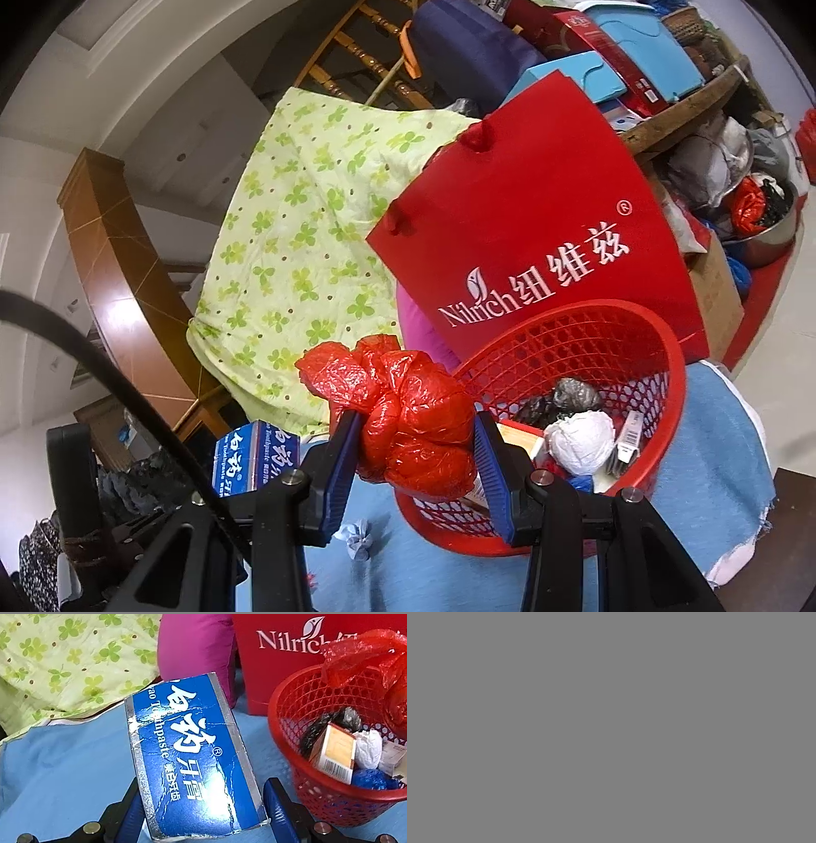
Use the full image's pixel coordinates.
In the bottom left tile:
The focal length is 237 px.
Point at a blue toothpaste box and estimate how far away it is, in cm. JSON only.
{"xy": [191, 761], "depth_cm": 11.1}
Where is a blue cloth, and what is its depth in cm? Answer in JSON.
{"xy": [58, 765], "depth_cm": 58.2}
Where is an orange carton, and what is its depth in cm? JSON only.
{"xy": [333, 752], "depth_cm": 24.8}
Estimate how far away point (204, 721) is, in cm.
12.2
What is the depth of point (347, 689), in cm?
33.1
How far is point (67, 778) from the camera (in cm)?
51.9
